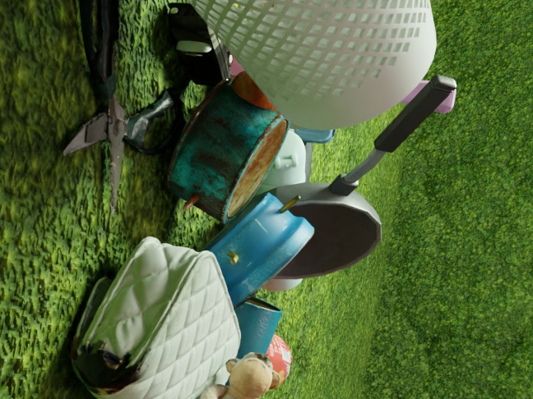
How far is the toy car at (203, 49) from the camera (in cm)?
63.7
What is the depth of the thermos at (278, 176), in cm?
93.7
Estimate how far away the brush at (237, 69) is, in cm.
73.0
